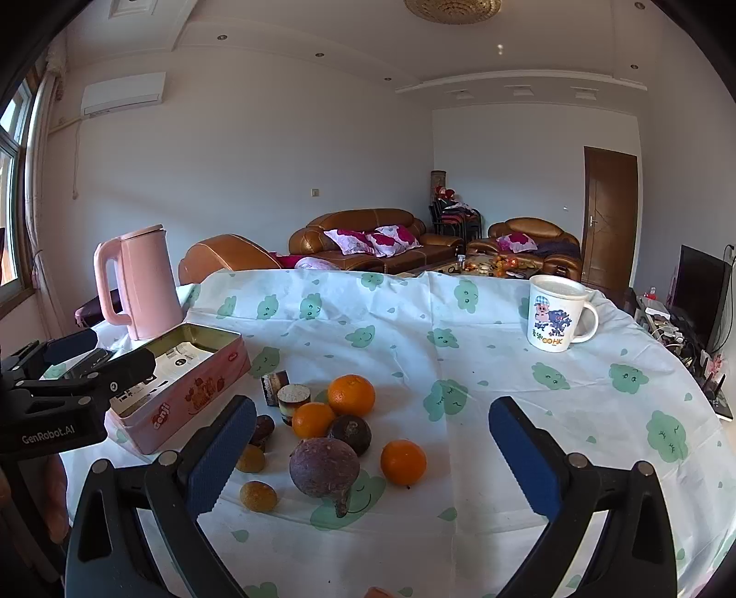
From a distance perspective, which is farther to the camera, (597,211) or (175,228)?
(597,211)

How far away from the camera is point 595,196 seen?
9.343 feet

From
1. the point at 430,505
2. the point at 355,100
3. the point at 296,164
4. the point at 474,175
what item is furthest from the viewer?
the point at 474,175

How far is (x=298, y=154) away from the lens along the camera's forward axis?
8.615 ft

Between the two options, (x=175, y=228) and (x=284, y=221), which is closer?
(x=175, y=228)

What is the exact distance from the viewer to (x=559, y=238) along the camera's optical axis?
10.244 feet

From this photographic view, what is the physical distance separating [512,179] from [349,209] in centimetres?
258.9

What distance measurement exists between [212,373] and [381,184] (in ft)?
12.610

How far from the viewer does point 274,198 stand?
8.491 feet

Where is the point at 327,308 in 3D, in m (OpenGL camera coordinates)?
(-0.081, 0.015, -0.513)

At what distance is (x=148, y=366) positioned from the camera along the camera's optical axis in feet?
0.420

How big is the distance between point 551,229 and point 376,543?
417.2 cm

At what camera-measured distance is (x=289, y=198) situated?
8.876ft

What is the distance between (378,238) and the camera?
116.24 inches

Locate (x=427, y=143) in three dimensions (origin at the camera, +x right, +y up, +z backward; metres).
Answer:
(0.962, 2.984, -4.135)

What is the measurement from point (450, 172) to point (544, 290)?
4746mm

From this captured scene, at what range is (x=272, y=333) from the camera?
452 millimetres

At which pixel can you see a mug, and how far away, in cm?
(554, 318), 34.1 cm
